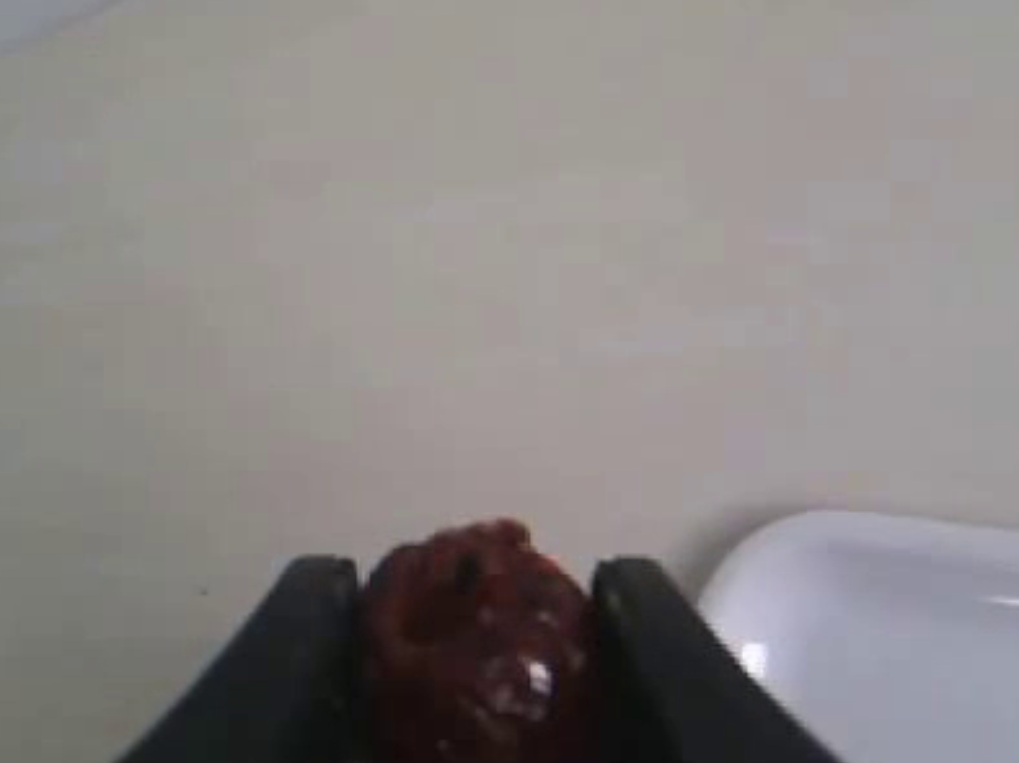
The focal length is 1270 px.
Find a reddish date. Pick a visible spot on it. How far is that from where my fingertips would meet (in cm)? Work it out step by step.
Where the fingertips would meet: pixel (466, 634), depth ≈ 12.0 cm
Reddish date: pixel (479, 671), depth ≈ 9.9 cm
Ahead = object depth - fingertip depth = 9.9 - 12.0 = -2.1 cm
Right of the fingertips ≈ 0.1 cm
Down from the fingertips ≈ -0.3 cm
Total distance = sqrt(ahead^2 + right^2 + down^2) = sqrt((-2.1)^2 + 0.1^2 + (-0.3)^2) = 2.1 cm
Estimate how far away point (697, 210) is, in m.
0.301
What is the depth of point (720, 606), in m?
0.262
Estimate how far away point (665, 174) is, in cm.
30.9
